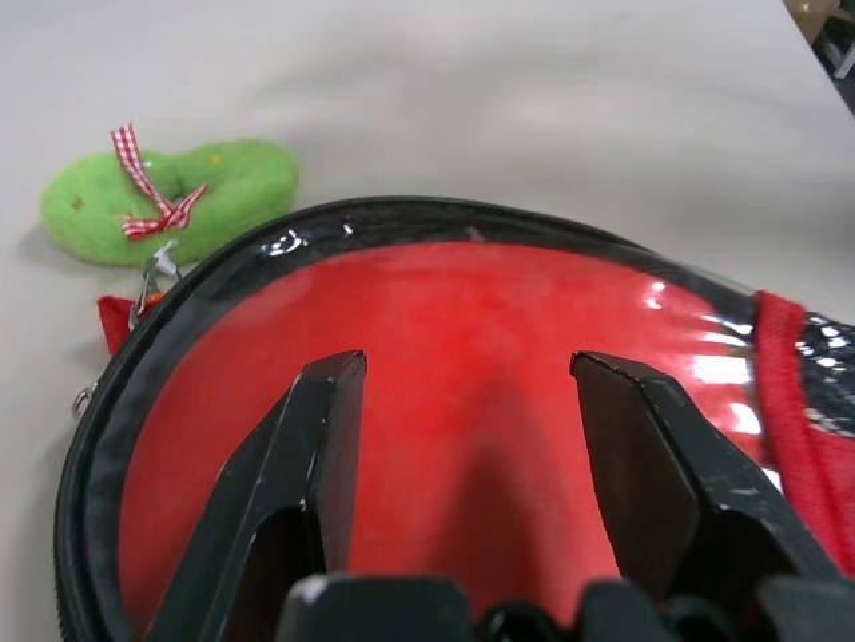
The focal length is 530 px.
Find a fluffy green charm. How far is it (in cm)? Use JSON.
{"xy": [250, 177], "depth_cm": 20.1}
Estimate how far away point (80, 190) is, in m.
0.19
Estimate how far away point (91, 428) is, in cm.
11.9
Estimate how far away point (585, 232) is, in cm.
18.2
